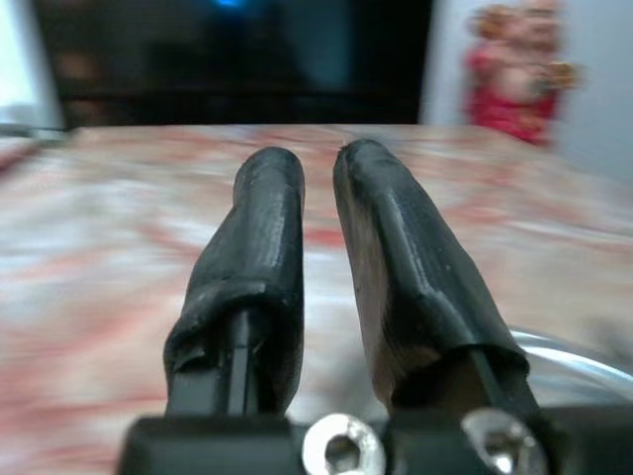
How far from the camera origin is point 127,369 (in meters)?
0.23

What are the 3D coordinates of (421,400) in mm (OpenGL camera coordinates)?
(20, -32, -74)

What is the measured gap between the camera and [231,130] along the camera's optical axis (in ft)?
2.84

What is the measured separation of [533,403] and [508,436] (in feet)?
0.04

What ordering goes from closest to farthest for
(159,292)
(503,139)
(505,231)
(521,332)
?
(521,332)
(159,292)
(505,231)
(503,139)

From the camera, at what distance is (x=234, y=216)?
0.07 metres

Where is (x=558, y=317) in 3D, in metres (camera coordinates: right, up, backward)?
(0.170, -0.061, -0.273)

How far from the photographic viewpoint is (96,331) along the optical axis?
0.867 feet

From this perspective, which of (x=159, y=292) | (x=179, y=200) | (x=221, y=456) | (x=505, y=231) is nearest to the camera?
(x=221, y=456)

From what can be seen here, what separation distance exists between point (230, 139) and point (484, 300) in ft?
2.65

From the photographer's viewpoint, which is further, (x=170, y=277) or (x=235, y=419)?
(x=170, y=277)

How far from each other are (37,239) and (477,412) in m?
0.44

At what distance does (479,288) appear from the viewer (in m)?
0.07

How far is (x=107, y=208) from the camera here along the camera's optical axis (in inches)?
17.86

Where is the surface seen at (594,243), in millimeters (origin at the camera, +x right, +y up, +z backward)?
(272, -14, -380)

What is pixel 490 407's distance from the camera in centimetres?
6.2

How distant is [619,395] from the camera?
201 millimetres

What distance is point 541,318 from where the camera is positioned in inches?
10.67

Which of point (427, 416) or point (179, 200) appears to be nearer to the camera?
point (427, 416)

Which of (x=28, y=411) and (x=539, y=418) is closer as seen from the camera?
(x=539, y=418)

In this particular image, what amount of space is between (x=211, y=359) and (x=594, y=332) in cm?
27.4

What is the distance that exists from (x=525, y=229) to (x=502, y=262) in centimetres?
8.6

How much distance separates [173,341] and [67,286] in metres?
0.29
